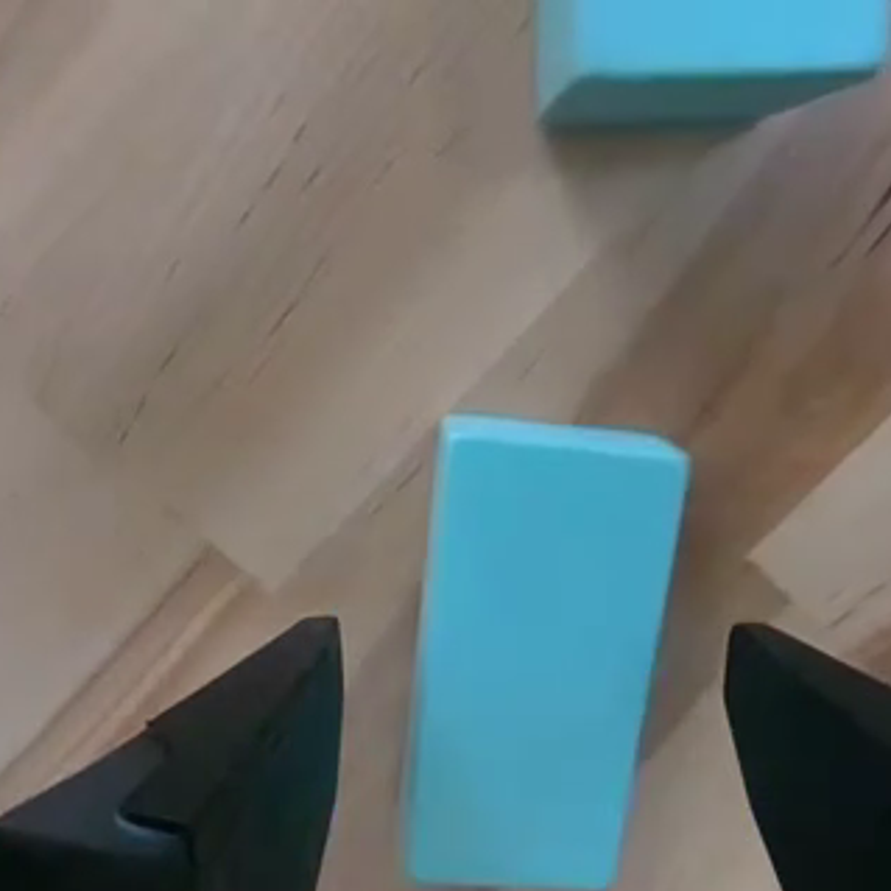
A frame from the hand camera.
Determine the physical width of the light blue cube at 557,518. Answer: roughly 3 centimeters
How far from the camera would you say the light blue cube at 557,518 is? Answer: That's 10 centimeters.
